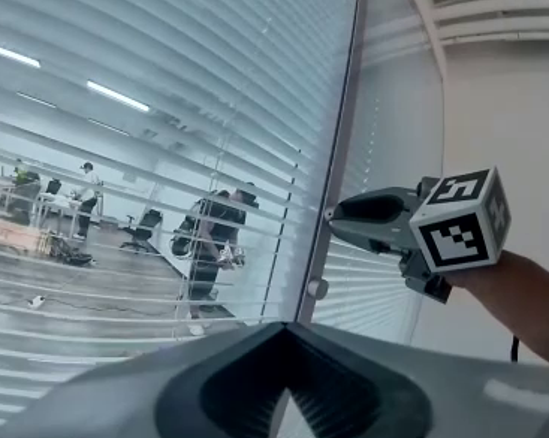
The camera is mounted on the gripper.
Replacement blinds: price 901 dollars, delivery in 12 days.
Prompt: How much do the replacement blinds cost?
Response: 901 dollars

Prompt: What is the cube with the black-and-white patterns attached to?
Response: The cube is mounted on the dark gray gripper held at the right.

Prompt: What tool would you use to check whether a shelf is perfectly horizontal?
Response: A spirit level

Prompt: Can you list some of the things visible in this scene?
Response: Blinds, people, office chair, ceiling lights, patterned cube, gripper

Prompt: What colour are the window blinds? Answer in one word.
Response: White

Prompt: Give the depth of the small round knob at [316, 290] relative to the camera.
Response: 12.8 inches

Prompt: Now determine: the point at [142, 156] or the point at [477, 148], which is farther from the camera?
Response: the point at [477, 148]

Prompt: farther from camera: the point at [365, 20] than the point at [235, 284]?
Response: yes

